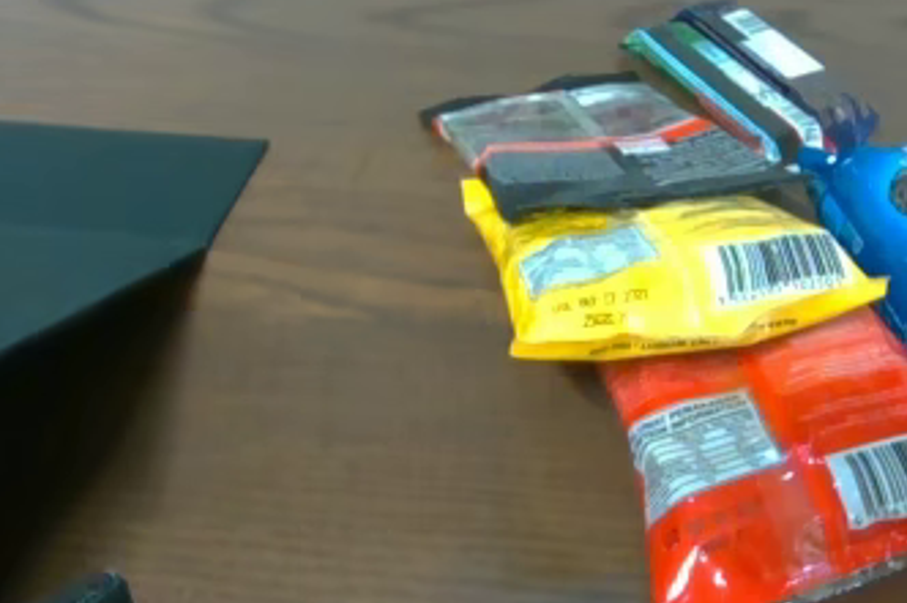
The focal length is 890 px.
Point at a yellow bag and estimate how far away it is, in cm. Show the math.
Pixel: (687, 276)
Endpoints: (501, 269), (880, 292)
Apparent size = sqrt((880 - 501)^2 + (292 - 269)^2) = 380 px
Physical size: about 11.9 cm
Depth = focal length * physical size / apparent size = 890 * 11.9 / 380 = 27.9 cm
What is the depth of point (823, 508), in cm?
22.1
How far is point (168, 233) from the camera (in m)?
0.360
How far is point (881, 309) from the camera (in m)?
0.309
